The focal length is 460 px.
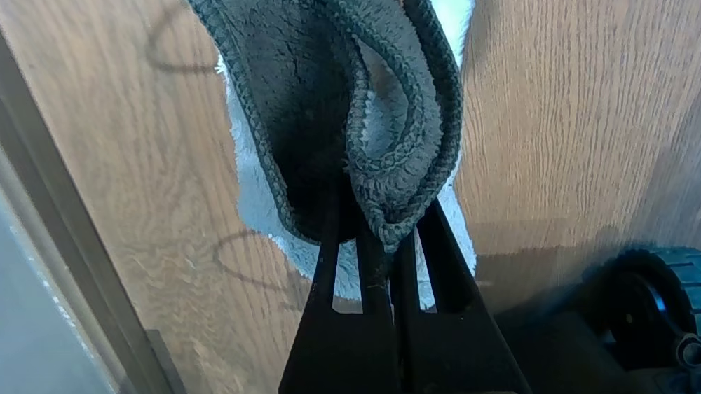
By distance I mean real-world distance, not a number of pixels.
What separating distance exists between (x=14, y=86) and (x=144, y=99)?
0.10 metres

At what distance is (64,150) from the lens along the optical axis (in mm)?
412

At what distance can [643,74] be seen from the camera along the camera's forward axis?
402 millimetres

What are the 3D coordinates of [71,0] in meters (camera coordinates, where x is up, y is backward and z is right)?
(0.150, -0.340, -0.212)

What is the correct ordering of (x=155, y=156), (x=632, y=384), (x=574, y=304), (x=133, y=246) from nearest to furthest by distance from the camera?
(x=632, y=384), (x=155, y=156), (x=133, y=246), (x=574, y=304)

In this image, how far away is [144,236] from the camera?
479mm

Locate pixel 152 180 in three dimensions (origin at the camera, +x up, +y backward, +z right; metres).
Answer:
(0.016, -0.439, -0.192)

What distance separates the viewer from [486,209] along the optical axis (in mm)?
483

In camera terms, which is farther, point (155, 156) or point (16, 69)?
point (155, 156)

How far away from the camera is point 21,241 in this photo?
0.38 m

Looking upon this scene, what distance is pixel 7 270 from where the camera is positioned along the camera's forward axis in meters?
0.36

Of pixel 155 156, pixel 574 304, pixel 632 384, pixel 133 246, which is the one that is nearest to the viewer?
pixel 632 384

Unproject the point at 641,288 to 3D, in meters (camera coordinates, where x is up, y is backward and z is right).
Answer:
(-0.093, -0.467, 0.295)

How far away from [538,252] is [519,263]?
2.4 centimetres

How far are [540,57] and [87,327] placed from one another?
504mm

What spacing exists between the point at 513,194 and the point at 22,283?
1.518 ft

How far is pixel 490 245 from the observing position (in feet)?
1.68

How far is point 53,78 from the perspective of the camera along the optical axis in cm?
37.3

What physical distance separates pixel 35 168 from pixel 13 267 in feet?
0.28

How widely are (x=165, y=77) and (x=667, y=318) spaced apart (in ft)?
1.66

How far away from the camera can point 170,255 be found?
496mm

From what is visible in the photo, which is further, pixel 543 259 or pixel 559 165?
pixel 543 259

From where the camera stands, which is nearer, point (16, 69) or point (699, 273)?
point (16, 69)
